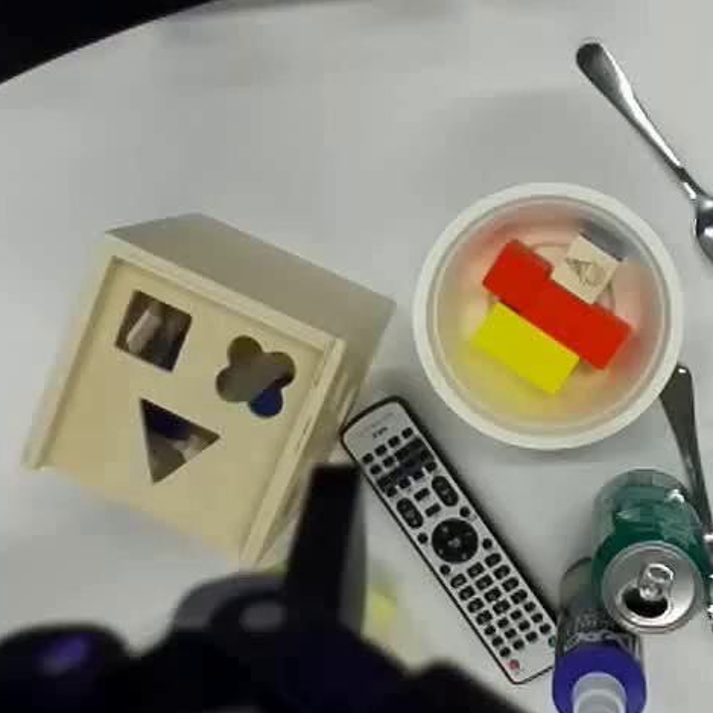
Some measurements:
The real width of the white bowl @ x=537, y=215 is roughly 6.2 inches.
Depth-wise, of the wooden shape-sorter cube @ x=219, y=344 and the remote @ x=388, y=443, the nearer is the wooden shape-sorter cube.
